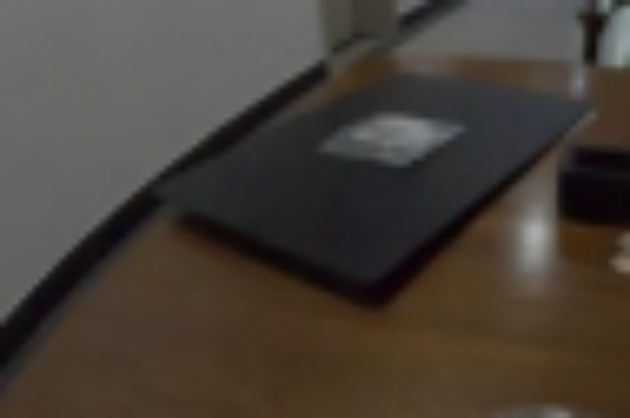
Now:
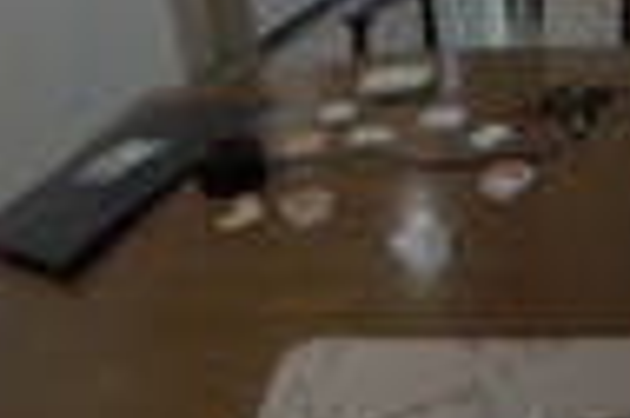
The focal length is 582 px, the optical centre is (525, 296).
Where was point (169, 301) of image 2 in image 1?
[602, 374]
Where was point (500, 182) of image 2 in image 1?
out of view
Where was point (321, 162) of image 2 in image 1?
out of view
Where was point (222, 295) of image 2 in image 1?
out of view
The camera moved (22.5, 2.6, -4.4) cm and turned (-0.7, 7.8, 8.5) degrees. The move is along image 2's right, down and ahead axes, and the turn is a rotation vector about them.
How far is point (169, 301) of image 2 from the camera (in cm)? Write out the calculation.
In image 1: (602, 374)
Lens distortion: too large to triangulate
Depth ≈ 31.1 cm
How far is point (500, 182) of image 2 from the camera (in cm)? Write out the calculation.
In image 1: out of view, so can't triangulate
Depth ≈ 40.2 cm
